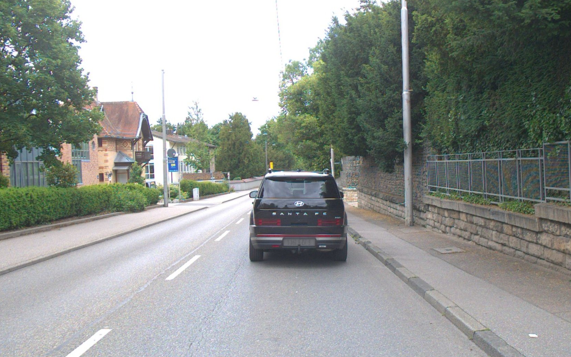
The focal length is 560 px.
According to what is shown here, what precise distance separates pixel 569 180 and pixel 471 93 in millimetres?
3908

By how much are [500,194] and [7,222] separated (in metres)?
14.7

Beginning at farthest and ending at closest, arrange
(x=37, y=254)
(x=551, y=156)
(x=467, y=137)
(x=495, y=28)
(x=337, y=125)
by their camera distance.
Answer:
(x=337, y=125), (x=37, y=254), (x=467, y=137), (x=551, y=156), (x=495, y=28)

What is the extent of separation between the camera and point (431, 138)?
15247mm

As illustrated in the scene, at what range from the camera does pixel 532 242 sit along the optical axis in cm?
892

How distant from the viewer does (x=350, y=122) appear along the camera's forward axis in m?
21.6

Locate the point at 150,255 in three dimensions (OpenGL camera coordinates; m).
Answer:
(-3.03, -1.65, -12.58)

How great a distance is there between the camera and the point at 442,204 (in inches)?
549

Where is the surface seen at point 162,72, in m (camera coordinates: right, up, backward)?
(-8.42, 6.92, -38.45)

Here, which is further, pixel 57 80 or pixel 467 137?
pixel 57 80

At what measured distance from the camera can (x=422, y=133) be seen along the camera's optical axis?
17.0 metres

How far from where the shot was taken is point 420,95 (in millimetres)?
17567

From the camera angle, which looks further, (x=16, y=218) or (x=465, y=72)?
(x=16, y=218)

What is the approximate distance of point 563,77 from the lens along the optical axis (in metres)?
7.76

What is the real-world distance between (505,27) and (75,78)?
19.8 meters

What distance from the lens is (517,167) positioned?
32.8ft

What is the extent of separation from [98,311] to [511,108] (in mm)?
7186

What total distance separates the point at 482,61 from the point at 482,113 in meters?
1.35

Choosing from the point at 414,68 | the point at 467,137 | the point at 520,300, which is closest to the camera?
the point at 520,300

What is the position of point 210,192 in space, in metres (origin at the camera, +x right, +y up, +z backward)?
(-8.40, -1.53, -62.97)

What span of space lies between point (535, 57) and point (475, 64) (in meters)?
2.08

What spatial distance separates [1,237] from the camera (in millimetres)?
17034

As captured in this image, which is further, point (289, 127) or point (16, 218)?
point (289, 127)
